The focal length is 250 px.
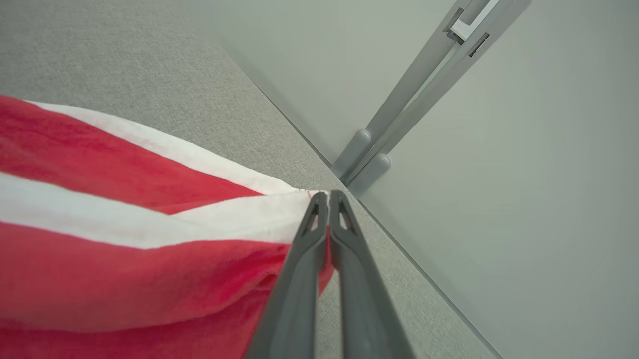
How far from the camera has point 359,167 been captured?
1.850 ft

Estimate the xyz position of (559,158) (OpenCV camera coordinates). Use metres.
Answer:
(0.330, -0.026, 0.328)

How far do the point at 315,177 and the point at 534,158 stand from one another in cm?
32.4

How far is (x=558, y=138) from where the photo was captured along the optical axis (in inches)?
12.58

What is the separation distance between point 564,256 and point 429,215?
0.212m

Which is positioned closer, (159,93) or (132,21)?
(159,93)

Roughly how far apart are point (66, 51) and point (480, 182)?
555 millimetres

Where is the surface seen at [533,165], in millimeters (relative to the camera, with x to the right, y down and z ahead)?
(312, -18, 350)

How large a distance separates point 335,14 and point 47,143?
0.464m

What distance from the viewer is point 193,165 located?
0.666ft

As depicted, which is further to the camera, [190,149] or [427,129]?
[427,129]

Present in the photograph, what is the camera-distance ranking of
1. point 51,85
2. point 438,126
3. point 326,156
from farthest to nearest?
point 326,156 → point 438,126 → point 51,85

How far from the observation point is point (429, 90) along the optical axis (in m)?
0.402

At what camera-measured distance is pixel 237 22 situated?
0.626 meters

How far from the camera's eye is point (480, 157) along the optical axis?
1.290ft

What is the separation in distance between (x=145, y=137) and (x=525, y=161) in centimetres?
47.2

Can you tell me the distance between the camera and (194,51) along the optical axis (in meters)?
0.299

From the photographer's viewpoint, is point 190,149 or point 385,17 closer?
point 190,149

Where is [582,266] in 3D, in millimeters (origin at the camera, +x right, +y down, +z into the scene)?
(406, 137, 359)

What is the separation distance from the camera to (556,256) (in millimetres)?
379

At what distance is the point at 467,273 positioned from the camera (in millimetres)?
496

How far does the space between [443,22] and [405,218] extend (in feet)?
1.209

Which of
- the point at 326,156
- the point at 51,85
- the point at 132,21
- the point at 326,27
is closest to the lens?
the point at 51,85
